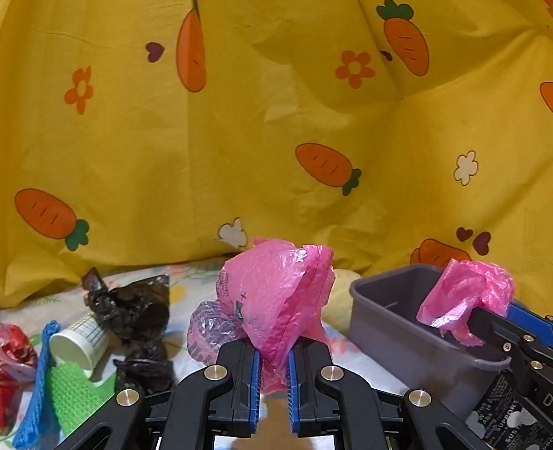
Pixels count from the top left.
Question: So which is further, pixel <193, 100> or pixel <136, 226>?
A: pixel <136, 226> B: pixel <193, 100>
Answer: A

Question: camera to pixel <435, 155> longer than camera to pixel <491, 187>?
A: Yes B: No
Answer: A

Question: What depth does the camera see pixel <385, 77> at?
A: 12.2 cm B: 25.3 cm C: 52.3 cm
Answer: C

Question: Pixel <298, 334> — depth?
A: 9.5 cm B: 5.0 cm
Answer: A

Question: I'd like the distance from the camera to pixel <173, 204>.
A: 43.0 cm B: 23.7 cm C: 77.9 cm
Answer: A

